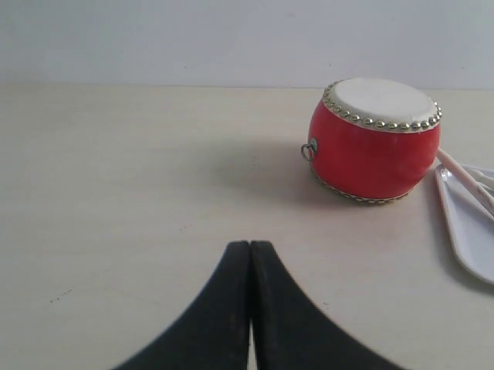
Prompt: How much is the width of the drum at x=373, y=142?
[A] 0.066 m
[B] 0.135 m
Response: B

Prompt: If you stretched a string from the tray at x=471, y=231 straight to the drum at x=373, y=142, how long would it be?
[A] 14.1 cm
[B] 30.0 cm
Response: A

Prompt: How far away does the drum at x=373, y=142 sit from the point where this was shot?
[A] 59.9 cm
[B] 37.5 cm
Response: B

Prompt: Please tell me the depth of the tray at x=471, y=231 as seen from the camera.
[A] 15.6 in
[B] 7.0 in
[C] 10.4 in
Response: A

